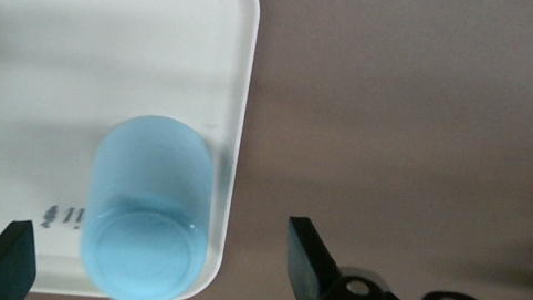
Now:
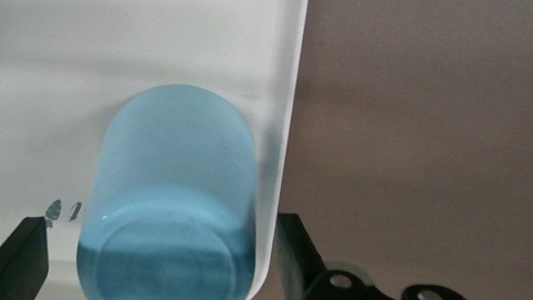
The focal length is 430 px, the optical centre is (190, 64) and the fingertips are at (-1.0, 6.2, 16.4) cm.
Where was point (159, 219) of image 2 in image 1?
[139, 218]
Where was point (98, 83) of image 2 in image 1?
[92, 113]
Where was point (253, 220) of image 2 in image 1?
[207, 218]
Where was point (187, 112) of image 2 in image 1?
[161, 138]
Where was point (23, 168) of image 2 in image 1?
[28, 180]
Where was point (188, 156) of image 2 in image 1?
[162, 172]
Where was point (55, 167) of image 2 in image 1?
[54, 179]
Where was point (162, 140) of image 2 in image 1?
[142, 159]
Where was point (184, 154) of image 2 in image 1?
[159, 170]
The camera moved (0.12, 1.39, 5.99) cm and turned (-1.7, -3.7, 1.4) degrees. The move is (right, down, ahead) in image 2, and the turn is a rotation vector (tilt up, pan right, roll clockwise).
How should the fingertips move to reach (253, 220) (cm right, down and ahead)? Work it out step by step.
Same point in image 1: (207, 218)
Lens distortion: small
Without the rotation = (207, 218) rotated by (1.7, 3.7, -1.4) degrees = (238, 204)
Disparity in y = 204 - 220 = -16 px
Pixels from centre = 204 - 64 = 140 px
Depth = (focal length * move down - pixels from centre * move ahead) / disparity = (430 * 1.39 - 140 * 5.99) / (-16) = (597.7 - 838.6) / (-16) = -240.9 / (-16) = 15.1 cm
Right of the camera = (x - centre x) * depth / focal length = (253 - 190) * 15.1 / 430 = 2.2 cm
Down from the camera = (y - centre y) * depth / focal length = (220 - 64) * 15.1 / 430 = 5.5 cm
From the fingertips = (right, down, depth) - fingertips = (2.2, 5.5, 15.1) - (-1.0, 6.2, 16.4) = (3.2, -0.7, -1.3) cm
Is that point where the fingertips would close? maybe
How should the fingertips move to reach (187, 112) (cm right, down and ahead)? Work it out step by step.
Same point in image 1: (161, 138)
Lens distortion: small
Without the rotation = (161, 138) rotated by (1.7, 3.7, -1.4) degrees = (191, 125)
Disparity in y = 125 - 112 = 13 px
Pixels from centre = 125 - 64 = 61 px
Depth = (focal length * move down - pixels from centre * move ahead) / disparity = (430 * 1.39 - 61 * 5.99) / 13 = (597.7 - 365.39) / 13 = 232.31 / 13 = 17.9 cm
Right of the camera = (x - centre x) * depth / focal length = (187 - 190) * 17.9 / 430 = -0.1 cm
Down from the camera = (y - centre y) * depth / focal length = (112 - 64) * 17.9 / 430 = 2.0 cm
From the fingertips = (right, down, depth) - fingertips = (-0.1, 2.0, 17.9) - (-1.0, 6.2, 16.4) = (0.9, -4.2, 1.5) cm
Is that point where the fingertips would close? no
